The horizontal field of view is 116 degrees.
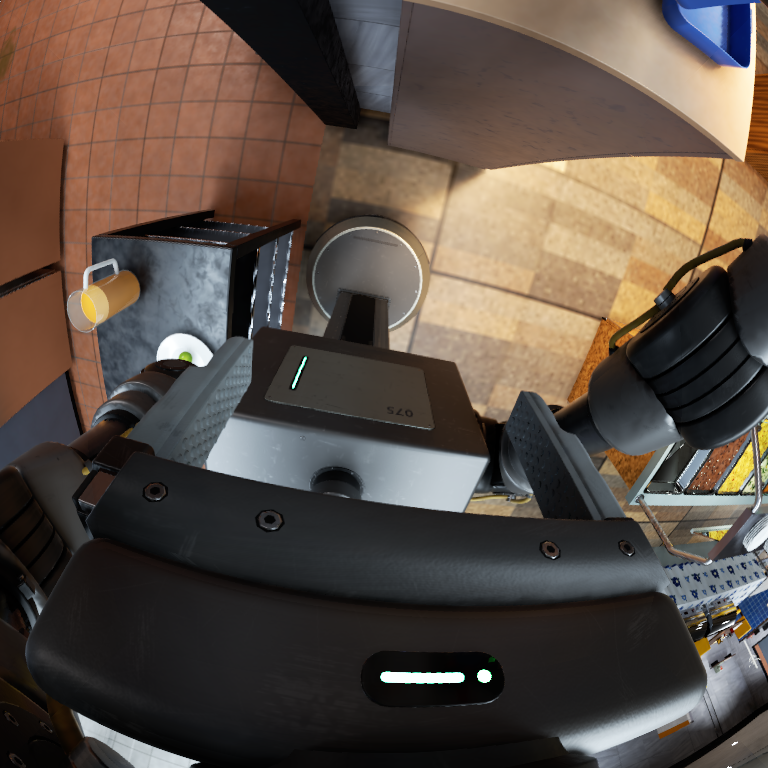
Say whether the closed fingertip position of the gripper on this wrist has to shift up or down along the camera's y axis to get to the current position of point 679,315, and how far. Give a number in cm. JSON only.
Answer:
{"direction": "up", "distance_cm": 4.1}

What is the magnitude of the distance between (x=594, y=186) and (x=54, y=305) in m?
3.167

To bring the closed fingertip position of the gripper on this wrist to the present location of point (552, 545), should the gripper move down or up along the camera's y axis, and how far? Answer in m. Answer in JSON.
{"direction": "down", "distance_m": 0.030}

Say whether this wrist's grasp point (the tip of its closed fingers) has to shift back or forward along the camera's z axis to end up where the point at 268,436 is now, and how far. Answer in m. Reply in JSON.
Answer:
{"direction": "forward", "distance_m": 0.268}

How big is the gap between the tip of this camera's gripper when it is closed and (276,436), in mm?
302

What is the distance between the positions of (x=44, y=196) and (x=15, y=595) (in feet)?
7.938

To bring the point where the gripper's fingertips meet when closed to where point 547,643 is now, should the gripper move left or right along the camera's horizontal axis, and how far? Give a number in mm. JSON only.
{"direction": "right", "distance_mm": 23}

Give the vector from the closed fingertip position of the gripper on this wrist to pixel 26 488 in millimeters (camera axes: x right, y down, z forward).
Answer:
(-229, 66, 6)

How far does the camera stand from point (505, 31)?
274 millimetres

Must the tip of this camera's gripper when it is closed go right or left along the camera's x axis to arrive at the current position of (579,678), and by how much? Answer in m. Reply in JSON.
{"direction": "right", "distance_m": 0.027}

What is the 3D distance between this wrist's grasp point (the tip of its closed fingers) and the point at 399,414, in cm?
32.7

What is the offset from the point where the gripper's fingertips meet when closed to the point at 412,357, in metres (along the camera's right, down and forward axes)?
(0.047, -0.046, 0.492)

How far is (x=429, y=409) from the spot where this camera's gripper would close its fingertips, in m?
0.357

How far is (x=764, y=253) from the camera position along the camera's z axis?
12.9 cm

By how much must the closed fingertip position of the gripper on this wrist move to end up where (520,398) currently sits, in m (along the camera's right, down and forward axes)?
(0.056, 0.005, 0.000)

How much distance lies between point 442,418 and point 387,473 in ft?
0.347

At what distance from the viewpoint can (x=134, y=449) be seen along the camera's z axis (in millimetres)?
72

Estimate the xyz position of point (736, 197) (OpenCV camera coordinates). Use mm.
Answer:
(2261, -1196, 1466)

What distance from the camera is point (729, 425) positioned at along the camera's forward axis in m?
0.161

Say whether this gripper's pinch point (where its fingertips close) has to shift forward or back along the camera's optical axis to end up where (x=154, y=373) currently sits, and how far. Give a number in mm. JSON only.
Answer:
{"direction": "forward", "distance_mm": 270}
